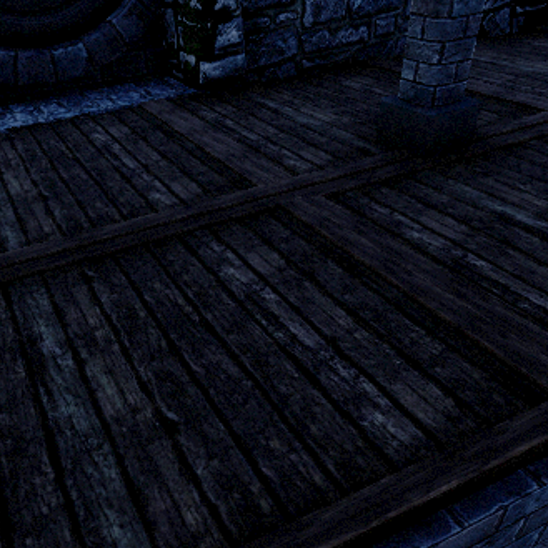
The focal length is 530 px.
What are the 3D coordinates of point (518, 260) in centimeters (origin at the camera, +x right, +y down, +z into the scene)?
(133, -7, 331)

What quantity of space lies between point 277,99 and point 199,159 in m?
1.82

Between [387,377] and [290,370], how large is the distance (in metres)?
0.42

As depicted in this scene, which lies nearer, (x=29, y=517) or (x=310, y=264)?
(x=29, y=517)

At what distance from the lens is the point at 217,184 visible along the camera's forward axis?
162 inches

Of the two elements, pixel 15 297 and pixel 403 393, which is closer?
pixel 403 393

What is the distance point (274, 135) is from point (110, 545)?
4.00m

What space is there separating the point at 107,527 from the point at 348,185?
2.97 metres

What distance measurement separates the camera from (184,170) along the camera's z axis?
436cm

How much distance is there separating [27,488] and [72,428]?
31cm

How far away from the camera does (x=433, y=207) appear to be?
3884mm

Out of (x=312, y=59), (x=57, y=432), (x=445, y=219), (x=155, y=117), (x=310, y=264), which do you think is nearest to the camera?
(x=57, y=432)

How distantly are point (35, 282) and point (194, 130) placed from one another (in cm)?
259

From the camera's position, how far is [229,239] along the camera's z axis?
3.45 metres

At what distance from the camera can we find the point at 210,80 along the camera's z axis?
6.05 metres

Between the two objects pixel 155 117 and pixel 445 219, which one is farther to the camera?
pixel 155 117

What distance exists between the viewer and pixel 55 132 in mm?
5207

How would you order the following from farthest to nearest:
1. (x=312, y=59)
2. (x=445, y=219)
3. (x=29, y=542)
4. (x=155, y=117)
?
(x=312, y=59), (x=155, y=117), (x=445, y=219), (x=29, y=542)

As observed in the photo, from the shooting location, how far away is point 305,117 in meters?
5.45

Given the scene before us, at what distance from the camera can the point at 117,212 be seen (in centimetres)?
371

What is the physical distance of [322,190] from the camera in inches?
157

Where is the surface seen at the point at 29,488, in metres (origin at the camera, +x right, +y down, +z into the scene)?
(-0.92, 0.81, 1.85)

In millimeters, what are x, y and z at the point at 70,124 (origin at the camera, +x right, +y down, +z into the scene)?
(-2160, -1590, 5391)
